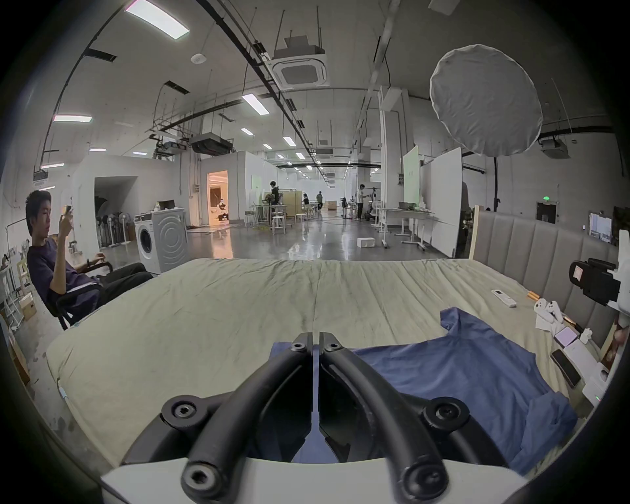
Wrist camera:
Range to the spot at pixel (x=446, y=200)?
2.59 metres
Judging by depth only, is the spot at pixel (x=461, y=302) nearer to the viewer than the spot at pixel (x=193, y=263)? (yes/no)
yes
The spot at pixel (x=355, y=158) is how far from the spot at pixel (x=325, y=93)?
3.04 metres
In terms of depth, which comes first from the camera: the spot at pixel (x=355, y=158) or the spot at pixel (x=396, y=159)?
the spot at pixel (x=396, y=159)
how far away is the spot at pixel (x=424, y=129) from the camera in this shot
5.39 metres
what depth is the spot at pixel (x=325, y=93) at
4.94 metres
